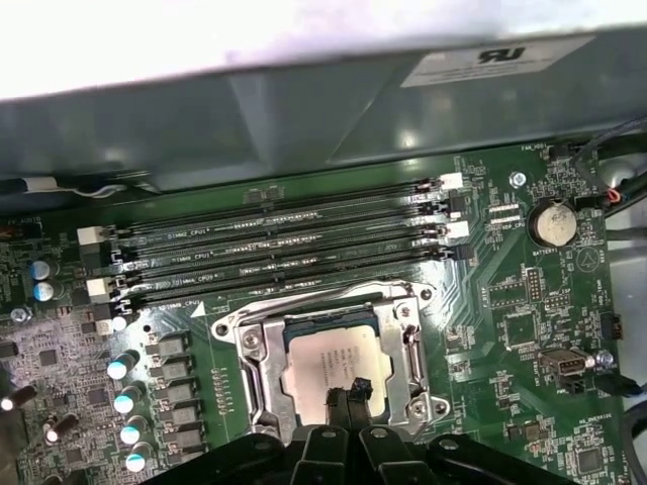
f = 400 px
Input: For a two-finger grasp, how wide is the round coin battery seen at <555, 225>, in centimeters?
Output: Around 2.3 centimeters, I'd say.
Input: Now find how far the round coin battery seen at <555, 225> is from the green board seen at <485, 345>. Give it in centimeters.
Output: Approximately 6.6 centimeters.
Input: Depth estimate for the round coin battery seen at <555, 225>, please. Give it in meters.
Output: Approximately 0.188 meters.
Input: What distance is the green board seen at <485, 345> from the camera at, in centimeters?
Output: Approximately 19.4 centimeters.
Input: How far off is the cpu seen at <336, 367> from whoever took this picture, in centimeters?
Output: I'd say 17.8 centimeters.
